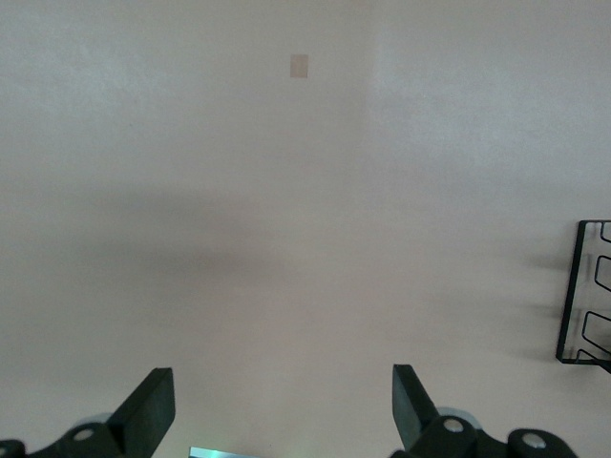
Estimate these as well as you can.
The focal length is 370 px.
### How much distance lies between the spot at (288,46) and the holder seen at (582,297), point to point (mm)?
569 millimetres

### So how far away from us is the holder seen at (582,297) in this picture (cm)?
Looks like 55.8 centimetres.

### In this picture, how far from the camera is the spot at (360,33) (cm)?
49.0 centimetres.

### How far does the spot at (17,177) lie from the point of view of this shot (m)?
It's about 0.547 metres away.

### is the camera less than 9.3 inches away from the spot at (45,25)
Nope

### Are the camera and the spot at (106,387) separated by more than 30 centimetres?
Yep

